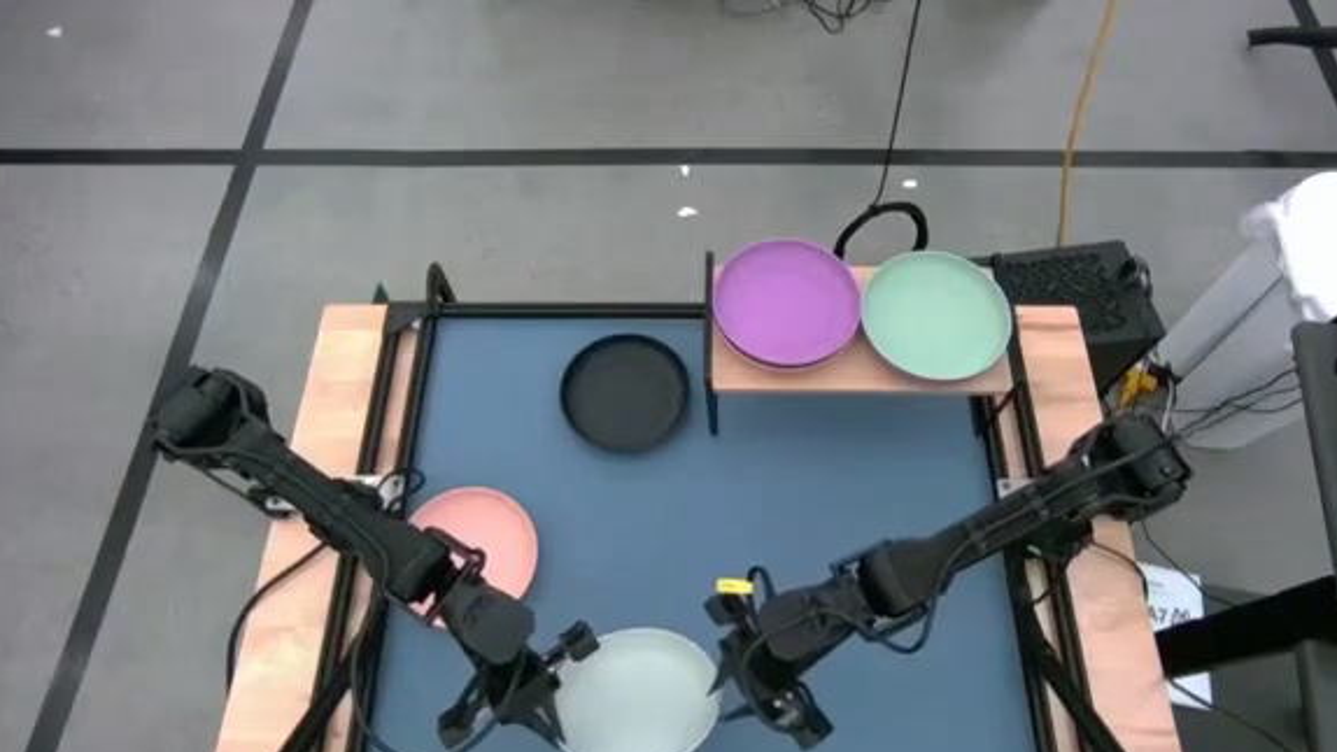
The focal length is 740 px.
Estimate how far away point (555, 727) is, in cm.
78.5
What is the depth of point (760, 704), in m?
0.75
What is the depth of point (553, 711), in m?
0.78
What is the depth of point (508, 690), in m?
0.70
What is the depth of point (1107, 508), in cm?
66.1
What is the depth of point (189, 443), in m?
0.68
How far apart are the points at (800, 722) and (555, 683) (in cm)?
25.4
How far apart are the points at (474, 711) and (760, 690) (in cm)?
30.0
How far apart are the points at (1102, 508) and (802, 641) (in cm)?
29.4
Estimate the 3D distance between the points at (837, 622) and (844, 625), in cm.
2.1
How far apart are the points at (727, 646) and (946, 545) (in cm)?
24.9
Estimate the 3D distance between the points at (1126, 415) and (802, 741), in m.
0.43
